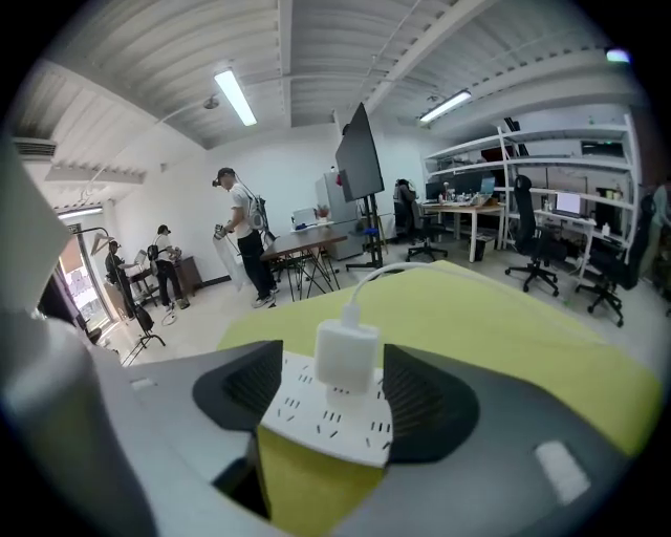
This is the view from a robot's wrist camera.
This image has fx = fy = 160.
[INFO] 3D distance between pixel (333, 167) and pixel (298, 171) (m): 0.72
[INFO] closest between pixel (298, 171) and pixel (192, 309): pixel (192, 309)
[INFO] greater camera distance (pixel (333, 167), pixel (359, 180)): pixel (333, 167)
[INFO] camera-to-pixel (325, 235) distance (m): 1.23
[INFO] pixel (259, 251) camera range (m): 1.75
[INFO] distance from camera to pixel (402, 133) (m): 2.73
